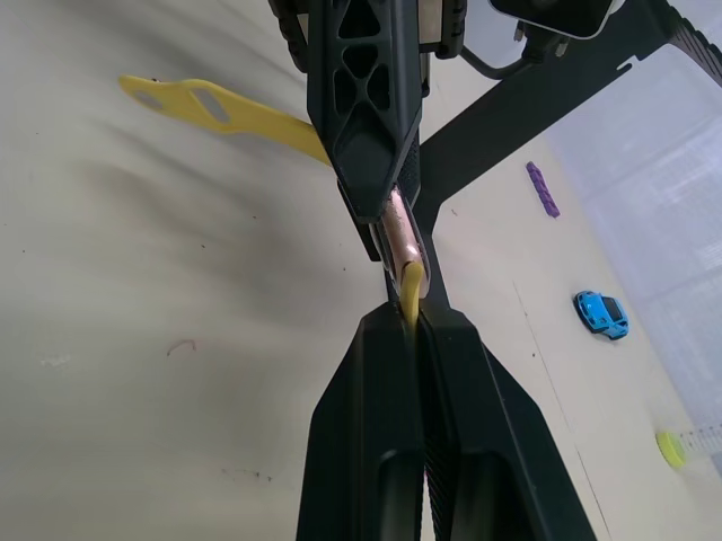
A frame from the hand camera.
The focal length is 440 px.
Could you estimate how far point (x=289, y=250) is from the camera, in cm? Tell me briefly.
In camera coordinates, point (x=289, y=250) has a depth of 20.2 cm.

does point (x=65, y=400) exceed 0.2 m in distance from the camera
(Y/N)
N

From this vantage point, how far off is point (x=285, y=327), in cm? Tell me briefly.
Point (x=285, y=327) has a depth from the camera of 17.8 cm.

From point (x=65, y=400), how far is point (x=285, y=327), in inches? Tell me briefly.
Taking depth into account, point (x=65, y=400) and point (x=285, y=327) are 3.1 in apart.

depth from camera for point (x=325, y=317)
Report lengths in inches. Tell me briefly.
From where the picture was taken, point (x=325, y=317) is about 7.7 in away.

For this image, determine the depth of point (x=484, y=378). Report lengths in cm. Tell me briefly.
The camera is separated from point (x=484, y=378) by 6.8 cm.

